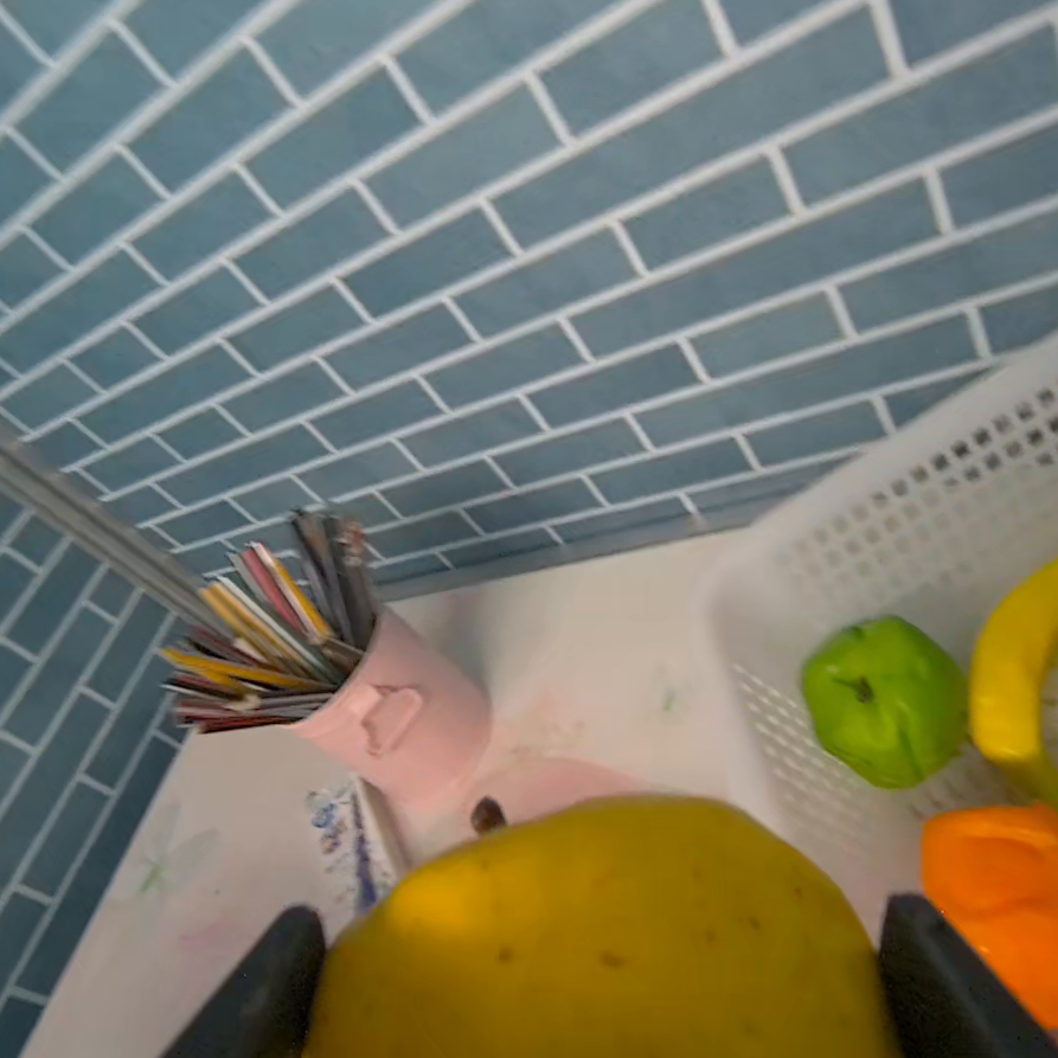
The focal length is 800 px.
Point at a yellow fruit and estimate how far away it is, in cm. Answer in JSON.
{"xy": [610, 993], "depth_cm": 7.3}
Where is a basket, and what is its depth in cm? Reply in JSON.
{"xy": [1005, 455], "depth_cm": 36.5}
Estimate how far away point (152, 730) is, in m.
0.802
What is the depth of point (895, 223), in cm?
40.7
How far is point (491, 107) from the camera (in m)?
0.408
